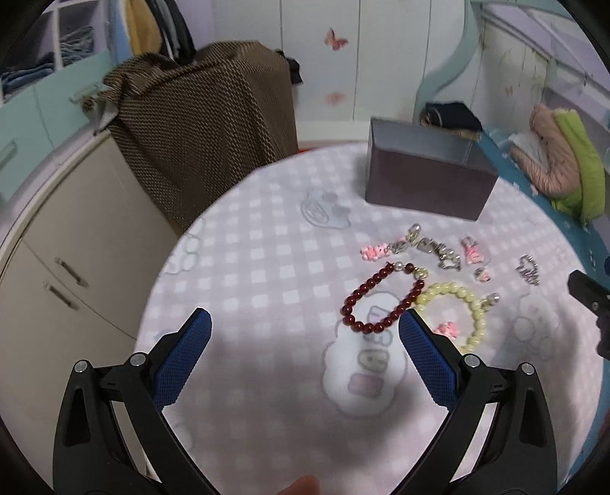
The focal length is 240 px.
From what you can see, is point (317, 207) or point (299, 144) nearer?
point (317, 207)

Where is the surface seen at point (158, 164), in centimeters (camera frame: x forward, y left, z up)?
(61.8, 47.8, 26.1)

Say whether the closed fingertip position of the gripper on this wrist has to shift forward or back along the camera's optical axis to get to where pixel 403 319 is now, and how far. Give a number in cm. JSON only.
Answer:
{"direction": "back", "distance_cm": 2.6}

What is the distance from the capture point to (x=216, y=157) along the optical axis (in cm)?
60.0

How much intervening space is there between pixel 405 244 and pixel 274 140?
552 mm

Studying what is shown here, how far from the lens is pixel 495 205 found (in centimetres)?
24.1

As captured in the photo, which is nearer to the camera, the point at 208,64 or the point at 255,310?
the point at 255,310

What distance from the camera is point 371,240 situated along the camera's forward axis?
0.21m

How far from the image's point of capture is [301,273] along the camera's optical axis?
190 millimetres

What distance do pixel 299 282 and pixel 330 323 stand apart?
0.04 meters

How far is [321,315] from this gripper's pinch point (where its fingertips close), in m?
0.04

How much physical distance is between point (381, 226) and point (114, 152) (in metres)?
0.77

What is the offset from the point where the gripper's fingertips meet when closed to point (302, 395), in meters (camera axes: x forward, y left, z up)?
(-0.002, 0.002, -0.062)

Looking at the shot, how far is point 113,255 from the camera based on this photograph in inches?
20.72

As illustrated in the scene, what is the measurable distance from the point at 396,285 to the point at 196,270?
0.567 feet

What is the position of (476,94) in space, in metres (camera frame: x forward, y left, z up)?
(0.945, -1.083, 0.954)

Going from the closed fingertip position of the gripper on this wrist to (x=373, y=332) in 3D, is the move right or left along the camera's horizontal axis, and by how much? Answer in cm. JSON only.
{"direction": "right", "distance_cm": 4.9}

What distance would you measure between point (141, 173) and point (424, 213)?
81.9cm

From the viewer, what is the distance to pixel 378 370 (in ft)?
0.45

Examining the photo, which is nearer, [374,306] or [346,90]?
[374,306]

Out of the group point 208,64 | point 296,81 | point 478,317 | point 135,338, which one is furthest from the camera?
point 296,81

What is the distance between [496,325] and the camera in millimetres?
142

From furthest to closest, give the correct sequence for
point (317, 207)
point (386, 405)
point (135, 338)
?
point (135, 338)
point (317, 207)
point (386, 405)

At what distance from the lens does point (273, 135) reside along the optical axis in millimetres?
627

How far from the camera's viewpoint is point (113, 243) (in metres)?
0.53

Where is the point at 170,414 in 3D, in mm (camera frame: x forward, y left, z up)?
(112, 95, -120)

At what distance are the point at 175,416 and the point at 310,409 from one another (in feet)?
0.32
